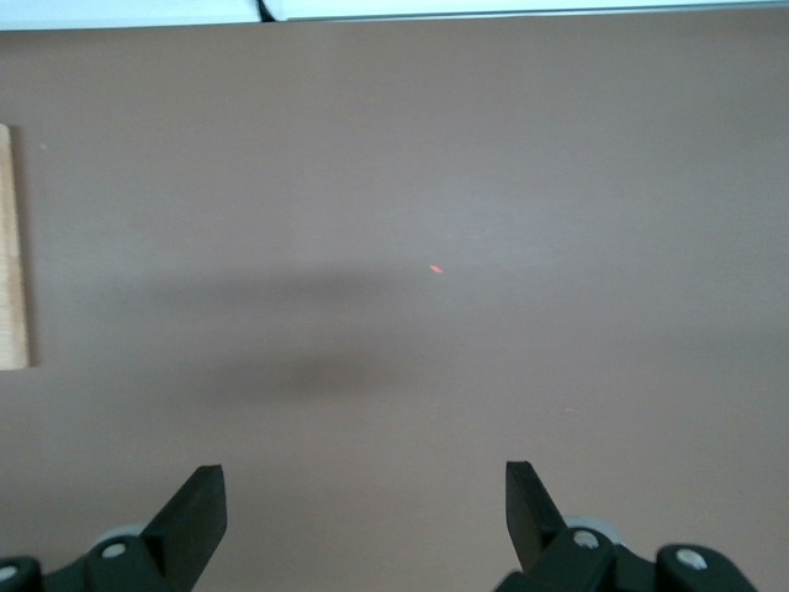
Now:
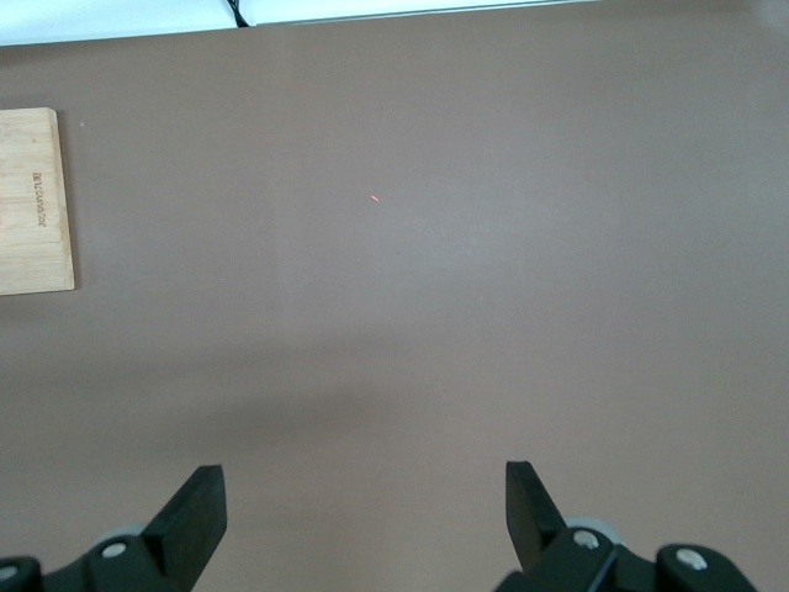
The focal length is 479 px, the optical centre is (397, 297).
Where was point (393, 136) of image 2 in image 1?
[467, 184]
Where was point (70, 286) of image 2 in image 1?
[22, 364]
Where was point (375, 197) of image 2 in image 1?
[437, 267]
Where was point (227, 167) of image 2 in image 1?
[237, 214]
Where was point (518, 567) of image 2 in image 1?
on the gripper
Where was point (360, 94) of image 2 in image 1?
[425, 123]
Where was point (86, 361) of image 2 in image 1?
[41, 461]
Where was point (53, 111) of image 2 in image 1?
[4, 127]
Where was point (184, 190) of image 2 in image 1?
[178, 243]
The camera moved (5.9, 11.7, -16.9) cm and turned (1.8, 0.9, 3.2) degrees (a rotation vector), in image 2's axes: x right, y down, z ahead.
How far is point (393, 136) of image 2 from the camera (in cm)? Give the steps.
In image 1: (467, 184)
Lens distortion: small
With the camera's turn undone = (467, 184) rotated by (-1.8, -0.9, -3.2) degrees = (453, 197)
Shift in y = 197 - 136 = 61 px
Pixels from centre = 197 - 297 = -100 px
Depth = (focal length · move down - pixels from centre · move ahead) / shift = (479 · 11.7 - (-100) · (-16.9)) / 61 = (5604.3 - 1690) / 61 = 3914.3 / 61 = 64.2 cm
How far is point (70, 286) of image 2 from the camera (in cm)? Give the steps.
In image 1: (22, 364)
Lens distortion: small
With the camera's turn undone = (22, 364) rotated by (-1.8, -0.9, -3.2) degrees = (12, 402)
Shift in y = 402 - 286 = 116 px
Pixels from centre = 402 - 297 = 105 px
Depth = (focal length · move down - pixels from centre · move ahead) / shift = (479 · 11.7 - 105 · (-16.9)) / 116 = (5604.3 - (-1774.5)) / 116 = 7378.8 / 116 = 63.6 cm
